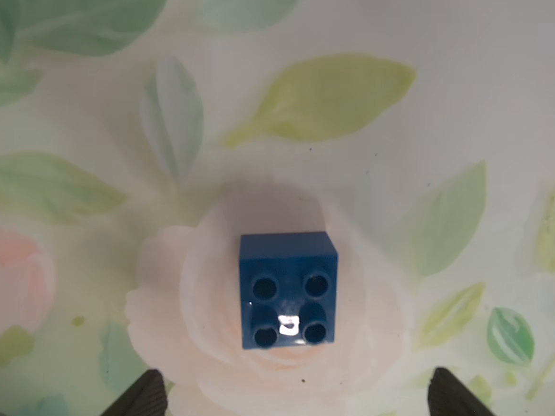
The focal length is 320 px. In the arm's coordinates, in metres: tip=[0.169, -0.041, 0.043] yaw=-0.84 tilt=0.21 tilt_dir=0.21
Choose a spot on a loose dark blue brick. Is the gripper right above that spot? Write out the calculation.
Loose dark blue brick: pixel (287, 293)
Where the gripper would land: (294, 348)
Offset right in the image ≈ -0.002 m
Offset up in the image ≈ 0.020 m
Image right, in the arm's axes = (cos(yaw), sin(yaw)) = (cos(-0.84), sin(-0.84)) = (0.667, -0.745)
Image up, in the arm's axes = (-sin(yaw), cos(yaw)) = (0.745, 0.667)
Move = offset right * image right + offset up * image up = -0.002 * (0.667, -0.745) + 0.020 * (0.745, 0.667) = (0.014, 0.015) m
Goal = tip + move = (0.169, -0.041) + (0.014, 0.015) = (0.183, -0.026) m
Length of the move = sqrt(0.014^2 + 0.015^2) = 0.021 m
Lined up (within 0.02 m)? 0.021 >= 0.02, so no
